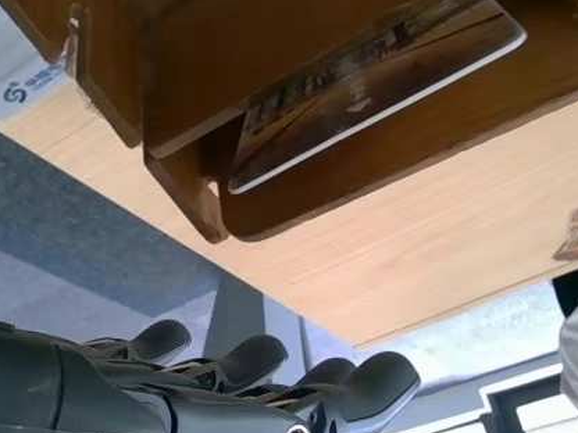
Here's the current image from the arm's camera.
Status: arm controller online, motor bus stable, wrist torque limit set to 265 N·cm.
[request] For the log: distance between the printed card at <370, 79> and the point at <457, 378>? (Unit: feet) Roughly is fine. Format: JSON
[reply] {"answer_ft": 12}
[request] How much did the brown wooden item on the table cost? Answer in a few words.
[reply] Can't tell from the photo.
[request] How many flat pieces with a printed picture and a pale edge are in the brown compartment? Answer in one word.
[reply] One
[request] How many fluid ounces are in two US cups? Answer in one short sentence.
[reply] Two US cups hold 16 fluid ounces.
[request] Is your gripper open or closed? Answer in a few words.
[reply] It looks open.
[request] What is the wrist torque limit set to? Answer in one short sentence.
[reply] The wrist torque limit is set to 265 N·cm.
